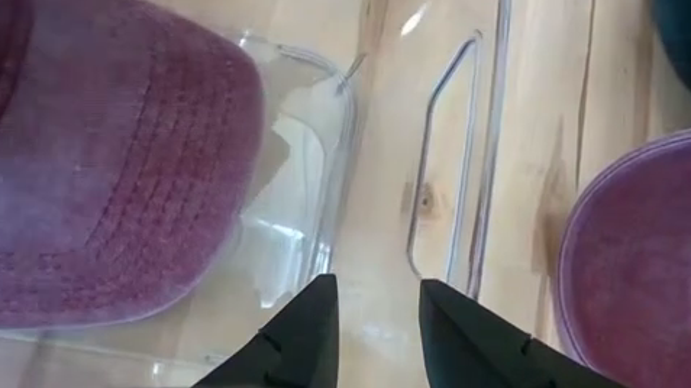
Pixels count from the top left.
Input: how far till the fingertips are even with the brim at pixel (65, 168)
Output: 4.0 cm
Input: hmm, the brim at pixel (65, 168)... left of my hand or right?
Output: left
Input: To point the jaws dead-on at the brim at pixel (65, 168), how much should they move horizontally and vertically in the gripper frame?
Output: left 9.4 cm, up 2.1 cm
